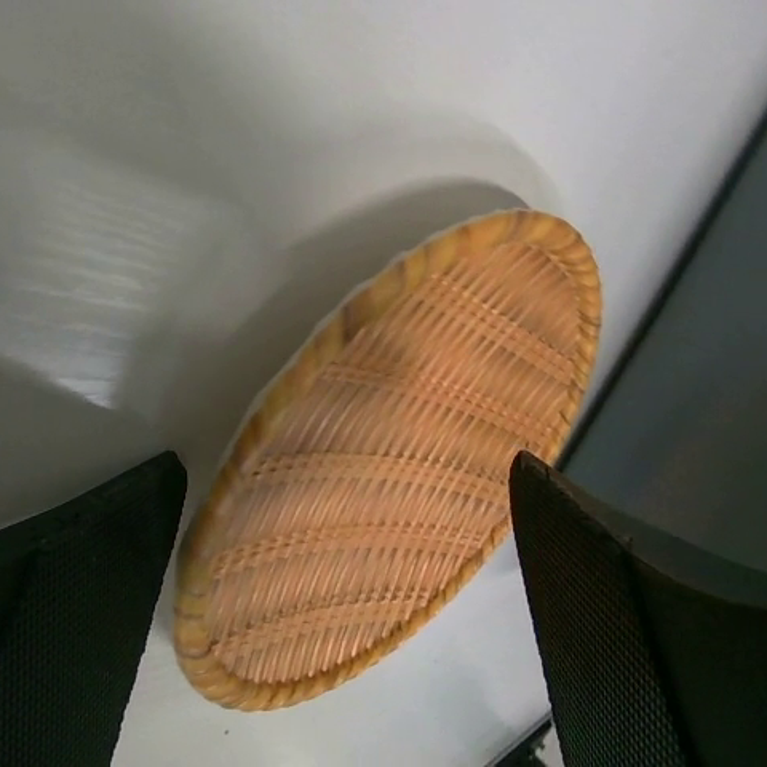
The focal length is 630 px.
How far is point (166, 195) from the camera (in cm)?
11.1
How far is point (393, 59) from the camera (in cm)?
13.0
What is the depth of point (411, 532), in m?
0.22
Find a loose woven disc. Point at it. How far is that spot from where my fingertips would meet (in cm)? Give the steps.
Where the fingertips would meet: pixel (340, 459), depth ≈ 14.9 cm
Loose woven disc: pixel (398, 465), depth ≈ 19.5 cm
Ahead = object depth − fingertip depth = 19.5 − 14.9 = 4.6 cm
Right of the fingertips ≈ 1.6 cm
Down from the fingertips ≈ 0.7 cm
Distance = √(ahead² + right² + down²) = √(4.6² + 1.6² + 0.7²) = 4.9 cm
